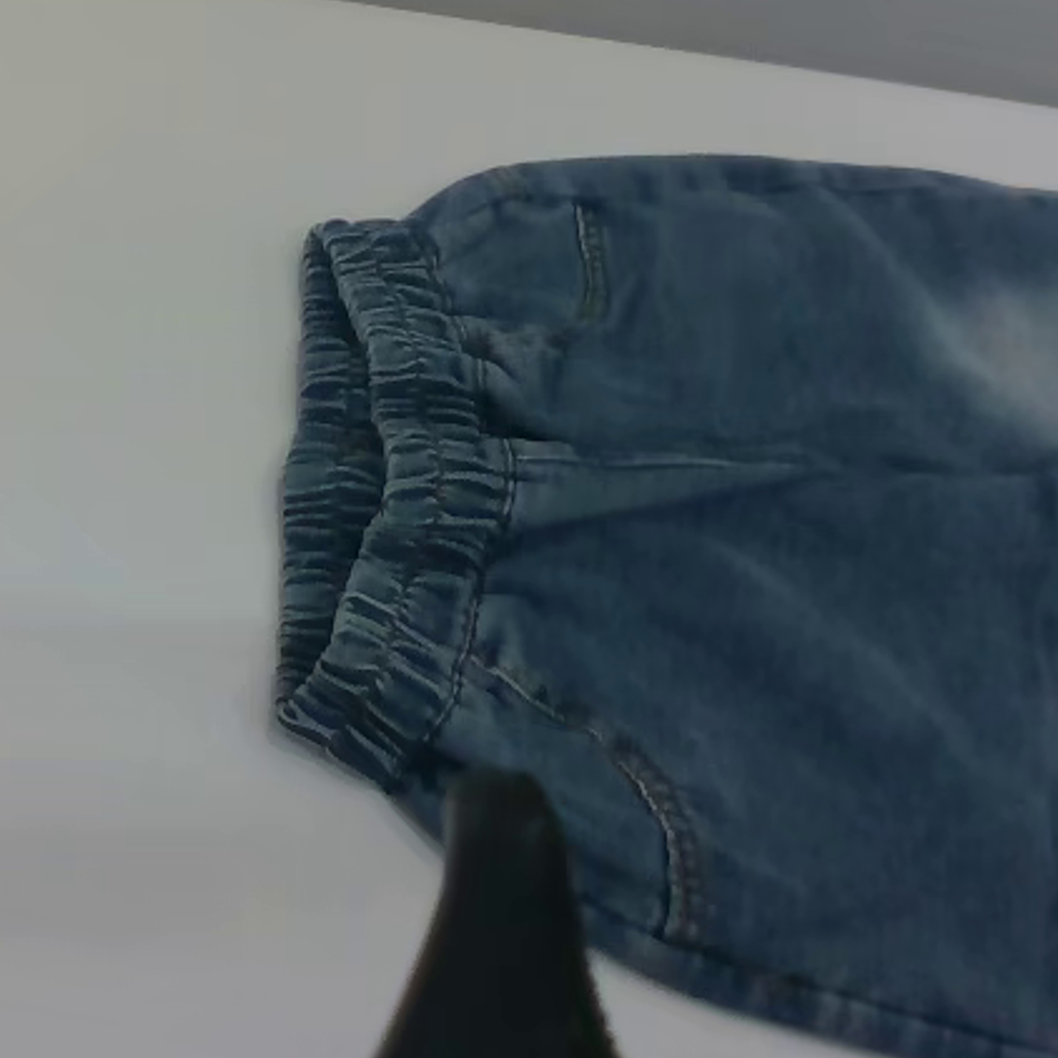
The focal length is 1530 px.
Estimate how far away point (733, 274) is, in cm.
62.1
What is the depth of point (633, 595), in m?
0.515
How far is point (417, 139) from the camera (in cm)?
67.5
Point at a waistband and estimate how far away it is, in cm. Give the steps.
Position in the image: (384, 552)
Edges: (285, 495), (507, 515)
Size in the image = sqrt((507 - 285)^2 + (515 - 495)^2) = 223 px
Real size: about 7.6 cm
Distance from the camera = focal length * real size / size in the image = 1530 * 7.6 / 223 = 52.1 cm
